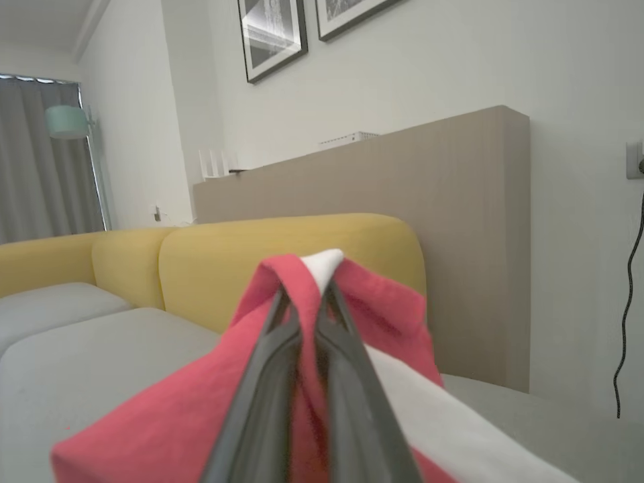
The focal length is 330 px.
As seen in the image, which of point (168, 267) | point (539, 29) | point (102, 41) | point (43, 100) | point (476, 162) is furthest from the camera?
point (43, 100)

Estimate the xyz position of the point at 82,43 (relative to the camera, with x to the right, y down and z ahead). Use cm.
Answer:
(-195.2, -161.7, 256.6)

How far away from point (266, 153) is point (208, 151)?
0.373 meters

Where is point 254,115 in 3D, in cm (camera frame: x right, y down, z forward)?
(-34.7, -64.6, 169.8)

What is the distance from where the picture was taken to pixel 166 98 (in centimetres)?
175.0

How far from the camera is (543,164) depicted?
936 mm

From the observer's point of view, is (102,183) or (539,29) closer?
(539,29)

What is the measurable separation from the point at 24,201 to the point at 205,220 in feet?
6.846

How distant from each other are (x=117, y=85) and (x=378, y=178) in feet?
7.276

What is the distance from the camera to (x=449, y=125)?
2.694 ft

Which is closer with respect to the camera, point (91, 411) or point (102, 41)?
point (91, 411)

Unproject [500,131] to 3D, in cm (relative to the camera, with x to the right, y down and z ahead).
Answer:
(39.8, -24.4, 75.2)

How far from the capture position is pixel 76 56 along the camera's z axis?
9.007 feet

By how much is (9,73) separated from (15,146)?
0.586 m

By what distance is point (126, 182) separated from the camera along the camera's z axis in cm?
236.8

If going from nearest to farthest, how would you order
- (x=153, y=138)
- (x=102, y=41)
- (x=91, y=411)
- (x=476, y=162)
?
(x=91, y=411) < (x=476, y=162) < (x=153, y=138) < (x=102, y=41)

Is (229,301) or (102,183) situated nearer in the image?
(229,301)

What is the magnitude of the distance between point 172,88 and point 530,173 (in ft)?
5.438

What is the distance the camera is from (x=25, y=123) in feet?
8.501

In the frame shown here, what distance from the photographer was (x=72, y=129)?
7.969 feet

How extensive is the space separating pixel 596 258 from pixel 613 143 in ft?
0.964

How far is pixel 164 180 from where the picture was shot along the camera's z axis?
6.285 feet

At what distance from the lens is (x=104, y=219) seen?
2998 mm
